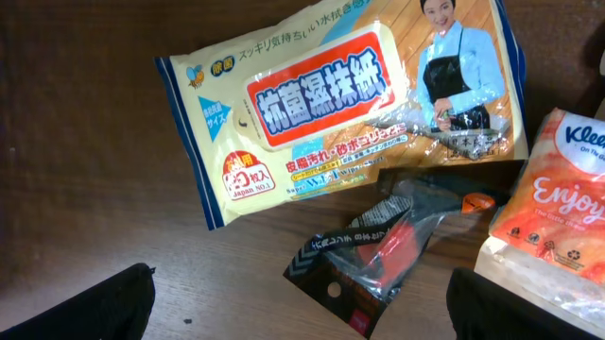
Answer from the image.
### farther from camera: the orange tissue pack at <558, 197> or the spot at <193, 254>?
[1] the spot at <193, 254>
[2] the orange tissue pack at <558, 197>
1

### If I drew a straight line from the black-and-red sachet at <388, 250> to the wipes packet at <350, 112>, how long would it be?
[1] 8.5 centimeters
[2] 5.4 centimeters
1

### For this image, determine the depth of the wipes packet at <350, 112>.
[1] 26.6 centimeters
[2] 18.5 centimeters
2

### Please report the distance between the lens and the black-and-red sachet at <388, 250>.
[1] 10.7 centimeters
[2] 6.4 centimeters
[3] 29.9 centimeters
[4] 17.9 centimeters
4

### Range to the spot at <71, 81>?
[1] 19.0 centimeters
[2] 43.9 centimeters
[3] 12.5 centimeters
[4] 28.9 centimeters
4

### Which is closer to where the photo was taken from, the spot at <577, 20> or the spot at <18, 89>?
[1] the spot at <18, 89>
[2] the spot at <577, 20>
2

